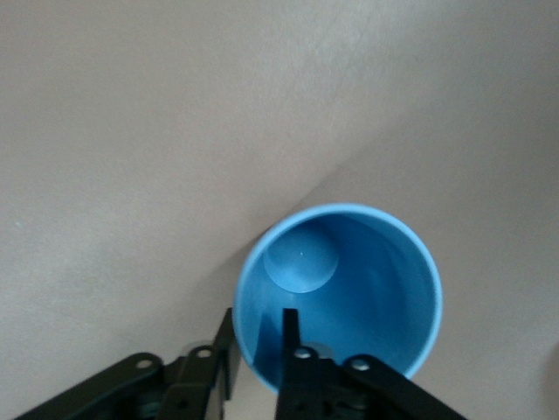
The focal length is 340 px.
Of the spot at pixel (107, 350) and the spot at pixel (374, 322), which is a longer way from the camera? The spot at pixel (107, 350)
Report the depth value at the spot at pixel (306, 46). Approx. 0.213 m
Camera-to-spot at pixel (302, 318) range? Approx. 0.203 m
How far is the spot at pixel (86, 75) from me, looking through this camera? Approx. 0.204 m
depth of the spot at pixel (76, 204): Approx. 0.215 m
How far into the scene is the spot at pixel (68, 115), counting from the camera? Approx. 0.207 m
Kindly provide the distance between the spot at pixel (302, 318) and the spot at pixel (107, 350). Approx. 0.138 m
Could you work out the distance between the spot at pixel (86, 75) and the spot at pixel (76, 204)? Approx. 0.080 m
